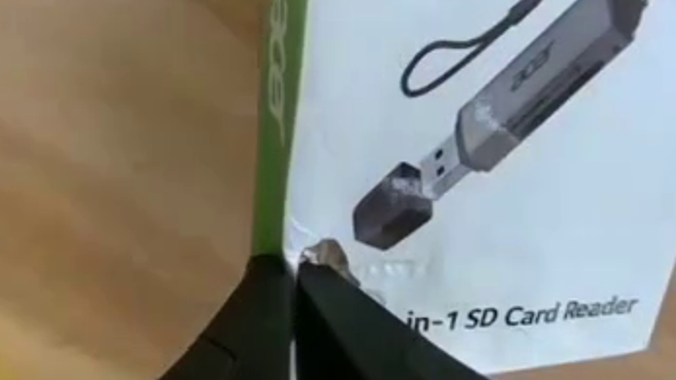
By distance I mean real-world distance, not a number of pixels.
Based on this photo, what's the distance between pixel <147, 30> and pixel <150, 248>?
About 2.4 inches.

Based on this photo, what's the distance between pixel <164, 349> and pixel <250, 176>?
About 2.4 inches.

Based on this photo, what's the distance between pixel <336, 289> and pixel <252, 152>?
About 3.1 inches.

Tell me how far into the scene pixel <164, 349> sits, measured from the camera.
About 7.3 inches.

distance from camera to pixel <147, 30>?
About 6.0 inches.

what depth is pixel <226, 102> at
About 6.3 inches.

Work out how far pixel <150, 248> is from the camera's viewpoint.
About 6.8 inches.

how far away is pixel <250, 176> from the camera in this shot
About 6.6 inches.

